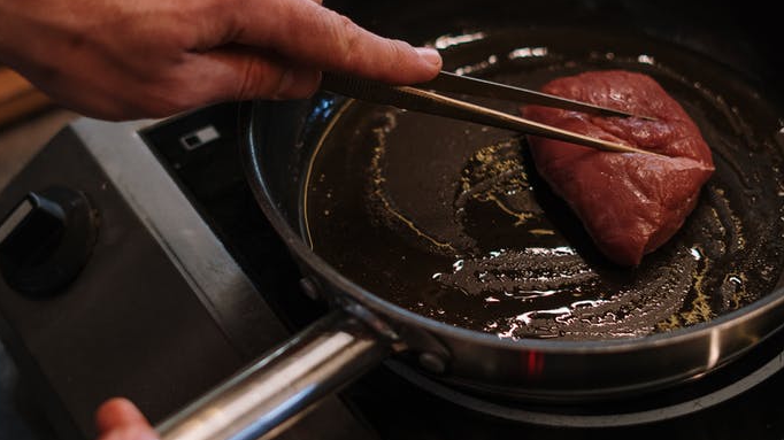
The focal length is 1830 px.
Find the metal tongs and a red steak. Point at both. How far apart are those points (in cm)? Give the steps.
Metal tongs: pixel (476, 112), depth ≈ 77.4 cm
Red steak: pixel (623, 179), depth ≈ 78.9 cm
Difference in the image plane ≈ 7.1 cm
Depth difference = 78.9 - 77.4 = 1.5 cm
Distance = sqrt(difference in the image plane^2 + depth difference^2) = sqrt(7.1^2 + 1.5^2) = 7.3 cm
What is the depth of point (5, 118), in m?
1.049
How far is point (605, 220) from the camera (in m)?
0.779
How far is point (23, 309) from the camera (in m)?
0.836
